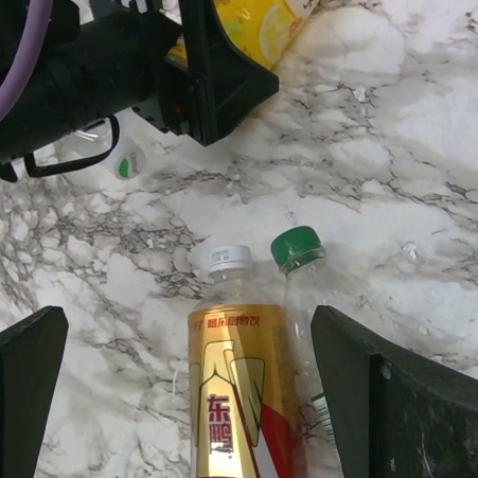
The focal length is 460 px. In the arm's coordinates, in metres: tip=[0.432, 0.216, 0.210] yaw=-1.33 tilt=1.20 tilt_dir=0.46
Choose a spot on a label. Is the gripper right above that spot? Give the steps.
Label: pixel (270, 31)
Going straight down, the gripper lands at: (332, 348)
Error right in the image ≈ -0.012 m
Error up in the image ≈ 0.222 m
Image right, in the arm's axes = (cos(yaw), sin(yaw)) = (cos(-1.33), sin(-1.33)) = (0.238, -0.971)
Image up, in the arm's axes = (-sin(yaw), cos(yaw)) = (0.971, 0.238)
Move = error right × image right + error up × image up = -0.012 × (0.238, -0.971) + 0.222 × (0.971, 0.238) = (0.213, 0.064) m
Target = tip + move = (0.432, 0.216) + (0.213, 0.064) = (0.645, 0.280) m
Distance to move = √(0.213² + 0.064²) = 0.222 m
Lined up (within 0.02 m)? 0.222 ≥ 0.02, so no
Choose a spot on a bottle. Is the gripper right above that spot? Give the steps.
Bottle: pixel (245, 434)
Going straight down, the gripper lands at: (332, 348)
Error right in the image ≈ -0.039 m
Error up in the image ≈ -0.050 m
Image right, in the arm's axes = (cos(yaw), sin(yaw)) = (cos(-1.33), sin(-1.33)) = (0.238, -0.971)
Image up, in the arm's axes = (-sin(yaw), cos(yaw)) = (0.971, 0.238)
Move = error right × image right + error up × image up = -0.039 × (0.238, -0.971) + (-0.050) × (0.971, 0.238) = (-0.058, 0.026) m
Target = tip + move = (0.432, 0.216) + (-0.058, 0.026) = (0.374, 0.242) m
Distance to move = √((-0.058)² + 0.026²) = 0.064 m
Lined up (within 0.02 m)? 0.064 ≥ 0.02, so no
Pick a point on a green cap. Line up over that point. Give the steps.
Green cap: pixel (298, 241)
Going straight down, the gripper lands at: (332, 348)
Error right in the image ≈ -0.006 m
Error up in the image ≈ 0.065 m
Image right, in the arm's axes = (cos(yaw), sin(yaw)) = (cos(-1.33), sin(-1.33)) = (0.238, -0.971)
Image up, in the arm's axes = (-sin(yaw), cos(yaw)) = (0.971, 0.238)
Move = error right × image right + error up × image up = -0.006 × (0.238, -0.971) + 0.065 × (0.971, 0.238) = (0.062, 0.021) m
Target = tip + move = (0.432, 0.216) + (0.062, 0.021) = (0.494, 0.237) m
Distance to move = √(0.062² + 0.021²) = 0.065 m
Lined up before the move (within 0.02 m)? 0.065 ≥ 0.02, so no
